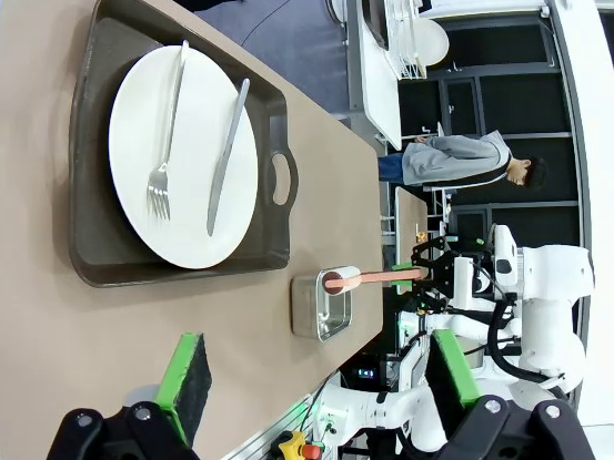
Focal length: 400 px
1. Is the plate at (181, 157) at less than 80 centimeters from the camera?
Yes
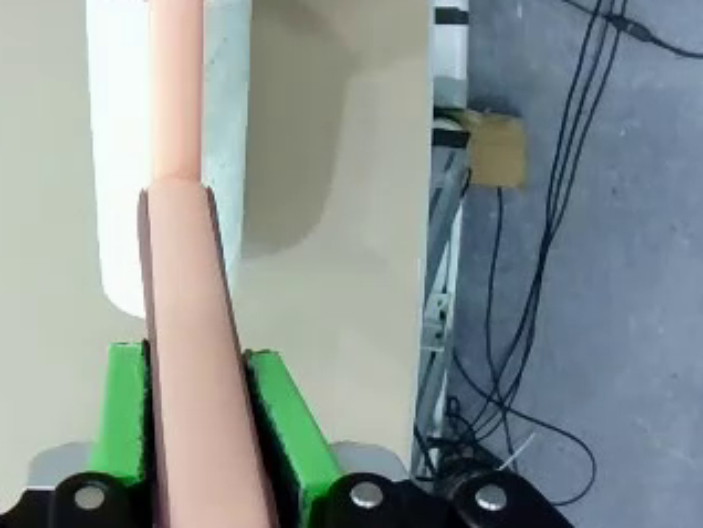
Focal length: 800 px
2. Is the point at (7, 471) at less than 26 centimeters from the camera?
No
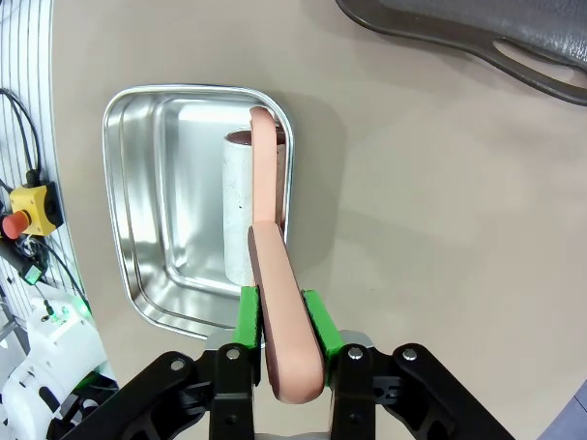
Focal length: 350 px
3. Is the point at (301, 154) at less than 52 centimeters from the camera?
Yes
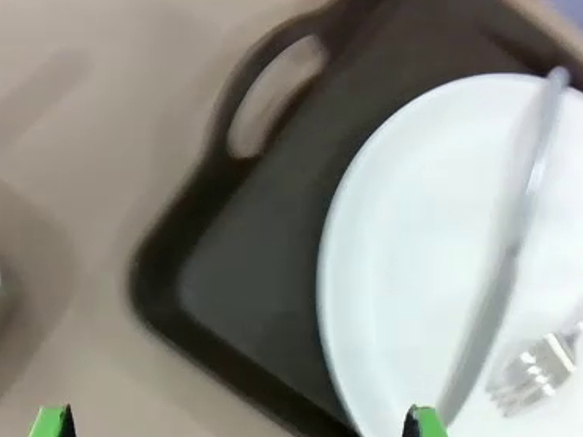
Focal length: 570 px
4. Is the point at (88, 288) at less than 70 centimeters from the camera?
Yes
